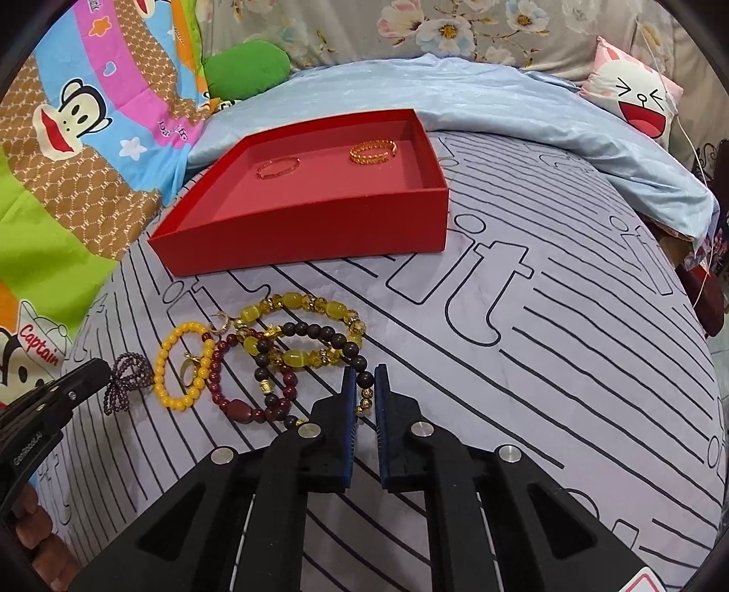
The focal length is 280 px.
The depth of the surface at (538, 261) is 17.8 cm.
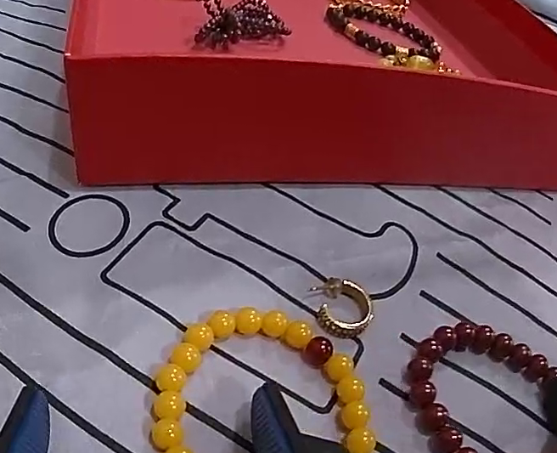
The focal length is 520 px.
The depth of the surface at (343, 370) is 13.7 cm.
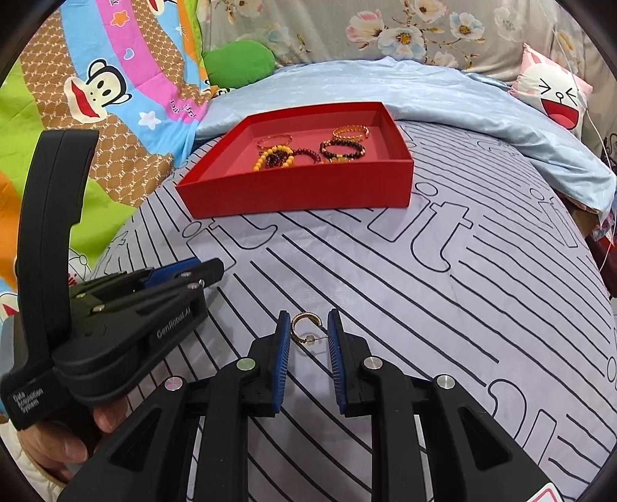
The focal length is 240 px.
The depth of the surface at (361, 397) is 6.7 cm.
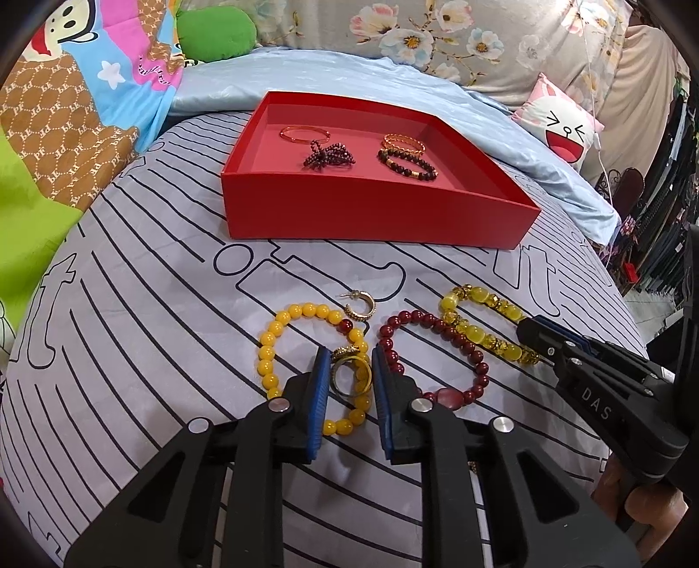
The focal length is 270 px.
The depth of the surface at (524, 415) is 12.5 cm.
